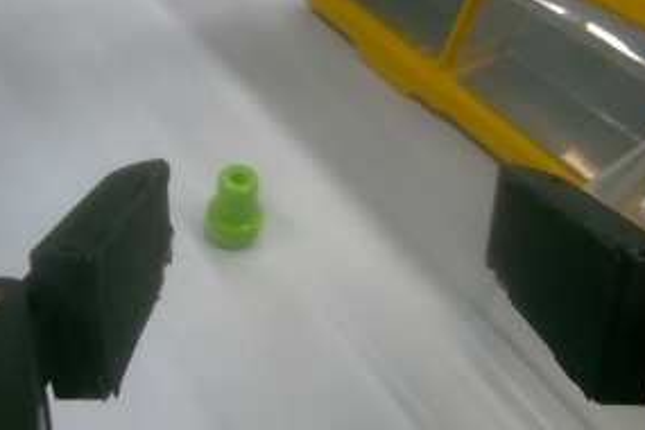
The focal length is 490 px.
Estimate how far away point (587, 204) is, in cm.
7.7
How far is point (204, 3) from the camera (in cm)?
37.1
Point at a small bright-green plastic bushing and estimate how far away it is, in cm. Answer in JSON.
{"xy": [234, 218], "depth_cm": 21.7}
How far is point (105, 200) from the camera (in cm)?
8.2
